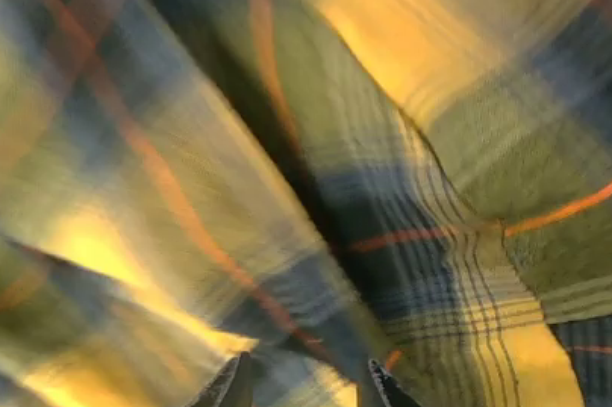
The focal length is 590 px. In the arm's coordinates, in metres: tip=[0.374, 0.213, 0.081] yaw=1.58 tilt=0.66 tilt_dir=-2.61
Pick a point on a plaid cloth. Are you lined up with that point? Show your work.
Plaid cloth: pixel (483, 161)
Spot straight below the gripper: (336, 337)
Offset right in the picture: about 0.037 m
Offset up in the picture: about 0.052 m
Picture right, in the arm's axes = (cos(yaw), sin(yaw)) = (cos(1.58), sin(1.58)) = (-0.009, 1.000)
Picture up, in the arm's axes = (-sin(yaw), cos(yaw)) = (-1.000, -0.009)
Move = offset right * picture right + offset up * picture up = 0.037 * (-0.009, 1.000) + 0.052 * (-1.000, -0.009) = (-0.052, 0.037) m
Goal = tip + move = (0.374, 0.213) + (-0.052, 0.037) = (0.322, 0.250) m
Length of the move = sqrt((-0.052)^2 + 0.037^2) = 0.064 m
Lined up (within 0.02 m)? 0.064 >= 0.02, so no
